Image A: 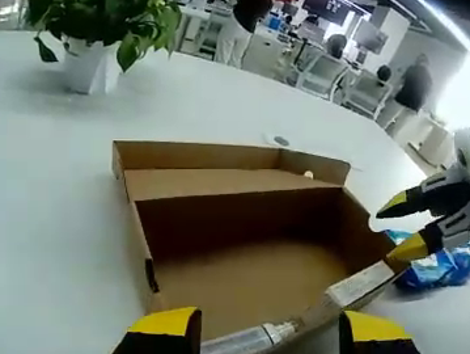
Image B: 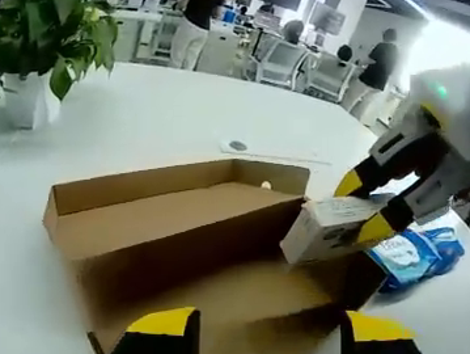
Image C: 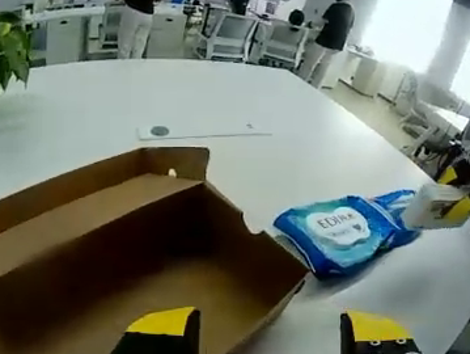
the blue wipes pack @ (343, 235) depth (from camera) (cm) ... 35.2
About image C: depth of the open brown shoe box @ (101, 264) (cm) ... 25.2
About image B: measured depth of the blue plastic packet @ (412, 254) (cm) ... 38.2
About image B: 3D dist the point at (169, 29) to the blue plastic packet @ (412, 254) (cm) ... 292.1
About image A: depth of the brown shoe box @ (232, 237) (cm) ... 33.3
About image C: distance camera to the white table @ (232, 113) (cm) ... 69.0
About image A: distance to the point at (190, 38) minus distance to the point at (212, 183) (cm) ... 275.4
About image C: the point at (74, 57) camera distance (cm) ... 240.4
